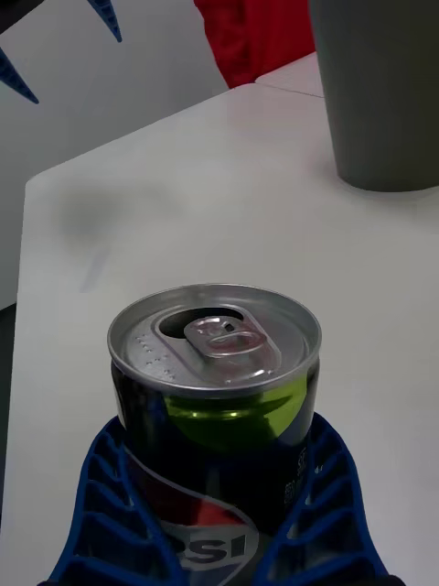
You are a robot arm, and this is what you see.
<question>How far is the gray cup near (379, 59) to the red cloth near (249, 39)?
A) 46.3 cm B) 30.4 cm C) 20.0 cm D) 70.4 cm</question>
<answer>D</answer>
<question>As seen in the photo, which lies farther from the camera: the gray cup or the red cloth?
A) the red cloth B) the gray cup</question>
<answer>A</answer>
